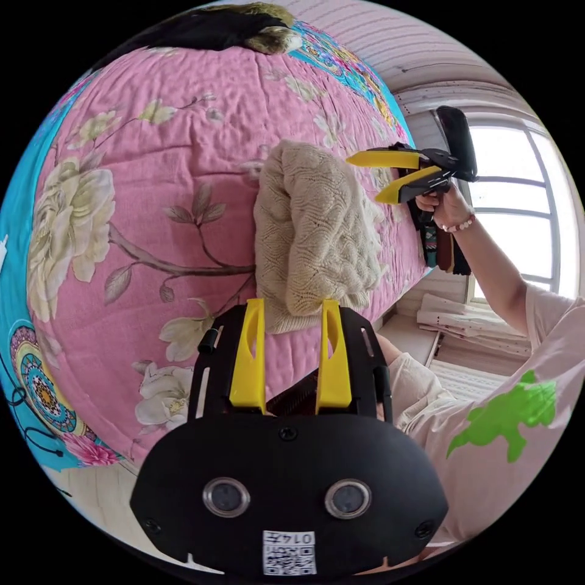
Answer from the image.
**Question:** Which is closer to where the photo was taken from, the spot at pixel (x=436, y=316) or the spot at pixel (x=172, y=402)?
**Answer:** the spot at pixel (x=172, y=402)

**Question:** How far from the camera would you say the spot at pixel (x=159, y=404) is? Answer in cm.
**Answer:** 14.7 centimeters

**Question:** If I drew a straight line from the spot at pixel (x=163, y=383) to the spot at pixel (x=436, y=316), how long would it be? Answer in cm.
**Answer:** 225.6 centimeters

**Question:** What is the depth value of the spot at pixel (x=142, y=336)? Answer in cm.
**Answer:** 13.4 centimeters

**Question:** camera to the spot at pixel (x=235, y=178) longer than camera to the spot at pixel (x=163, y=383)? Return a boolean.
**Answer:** true

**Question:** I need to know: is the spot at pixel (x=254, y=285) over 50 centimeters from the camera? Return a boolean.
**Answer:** false

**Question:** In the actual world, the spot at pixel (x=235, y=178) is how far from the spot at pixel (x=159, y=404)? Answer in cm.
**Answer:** 31.0 centimeters

